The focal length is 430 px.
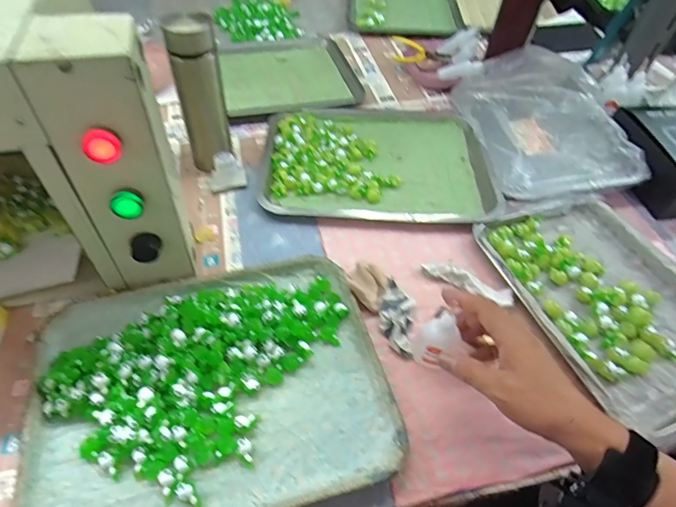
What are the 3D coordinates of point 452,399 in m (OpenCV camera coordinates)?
(0.117, 0.150, 0.451)

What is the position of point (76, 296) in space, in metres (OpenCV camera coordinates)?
(-0.309, 0.051, 0.496)

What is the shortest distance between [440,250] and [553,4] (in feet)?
2.360

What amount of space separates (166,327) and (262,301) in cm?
10.5

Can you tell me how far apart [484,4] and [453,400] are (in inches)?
35.50

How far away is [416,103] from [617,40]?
0.350 metres

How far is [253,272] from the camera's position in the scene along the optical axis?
1.708 feet

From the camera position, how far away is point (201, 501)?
0.372 meters

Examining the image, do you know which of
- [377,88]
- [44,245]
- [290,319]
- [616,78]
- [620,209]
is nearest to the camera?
[290,319]

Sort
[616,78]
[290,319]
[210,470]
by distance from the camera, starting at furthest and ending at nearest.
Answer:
[616,78]
[290,319]
[210,470]

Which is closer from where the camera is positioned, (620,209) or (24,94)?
(24,94)

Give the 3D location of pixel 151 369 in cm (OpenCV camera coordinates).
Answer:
(-18.6, 11.5, 42.0)

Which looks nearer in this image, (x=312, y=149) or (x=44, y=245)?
(x=44, y=245)

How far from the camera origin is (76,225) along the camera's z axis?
0.421m

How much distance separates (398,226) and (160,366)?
0.341 m

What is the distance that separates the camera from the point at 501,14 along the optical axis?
0.785 m

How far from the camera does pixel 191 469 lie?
38.5 cm

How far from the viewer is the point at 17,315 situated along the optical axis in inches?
18.94

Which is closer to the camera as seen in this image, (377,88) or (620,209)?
(620,209)

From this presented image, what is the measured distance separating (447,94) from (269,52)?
1.201 feet

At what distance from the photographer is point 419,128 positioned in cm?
74.0

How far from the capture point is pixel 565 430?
34.8 centimetres

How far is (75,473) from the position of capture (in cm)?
38.0
